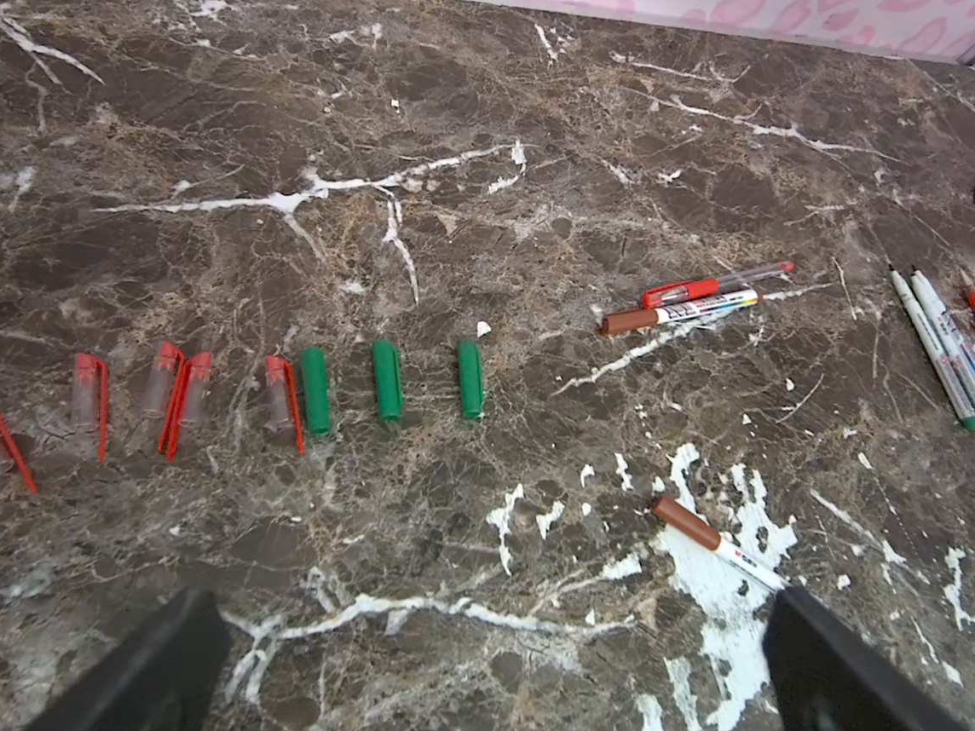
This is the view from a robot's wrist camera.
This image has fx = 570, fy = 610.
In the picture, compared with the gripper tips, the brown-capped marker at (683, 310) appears higher.
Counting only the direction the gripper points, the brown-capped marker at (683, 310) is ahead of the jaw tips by 29.2 cm.
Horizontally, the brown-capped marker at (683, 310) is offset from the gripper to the right.
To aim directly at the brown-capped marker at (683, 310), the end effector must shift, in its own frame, down.
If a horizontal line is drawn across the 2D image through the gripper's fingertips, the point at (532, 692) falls below it.
